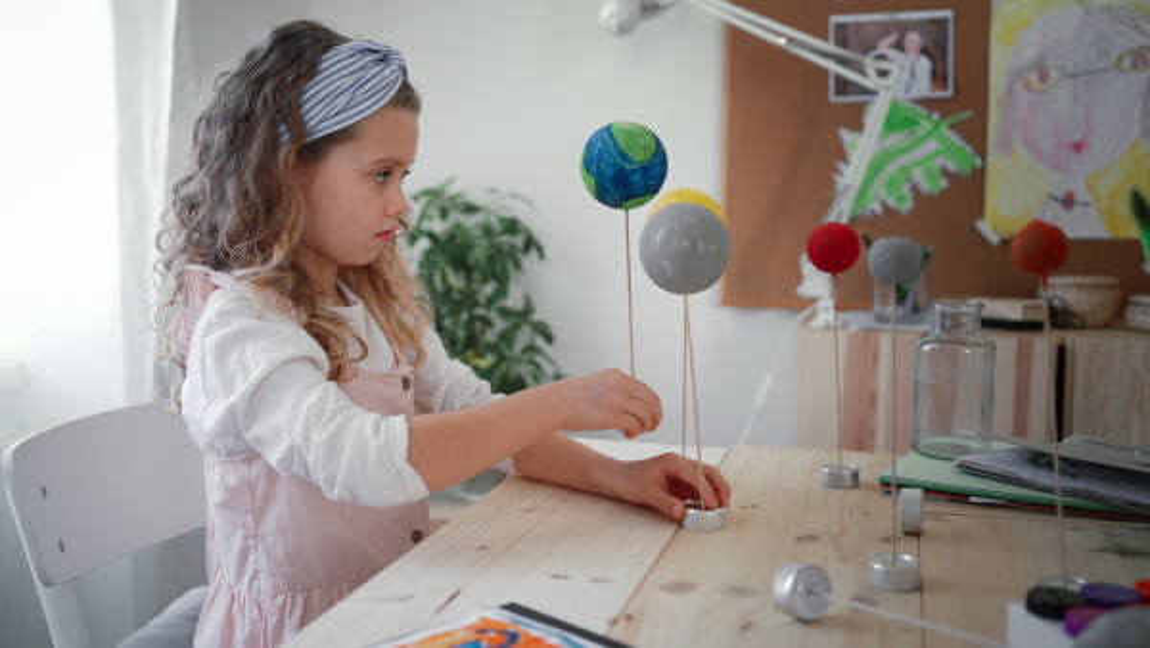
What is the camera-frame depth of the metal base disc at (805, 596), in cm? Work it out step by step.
Edges: (772, 592), (832, 592)
Real size across the line of sight ≈ 4.4 cm
Size in the image = 832 − 772 = 60 px
Focal length ≈ 940 px
Depth = focal length × real size / size in the image = 940 × 4.4 / 60 = 68.9 cm
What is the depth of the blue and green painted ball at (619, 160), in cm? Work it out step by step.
Edges: (624, 121), (624, 210)
Real size across the line of sight ≈ 9.2 cm
Size in the image = 210 − 121 = 89 px
Depth = focal length × real size / size in the image = 940 × 9.2 / 89 = 97.2 cm
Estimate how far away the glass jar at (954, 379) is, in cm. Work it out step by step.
Edges: (952, 299), (949, 459)
Real size across the line of sight ≈ 21.7 cm
Size in the image = √((952 − 949)² + (459 − 299)²) = 160 px
Depth = focal length × real size / size in the image = 940 × 21.7 / 160 = 127.5 cm
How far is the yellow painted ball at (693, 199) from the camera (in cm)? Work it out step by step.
Edges: (649, 210), (724, 213)
Real size across the line of sight ≈ 8.5 cm
Size in the image = √((724 − 649)² + (213 − 210)²) = 75 px
Depth = focal length × real size / size in the image = 940 × 8.5 / 75 = 106.5 cm
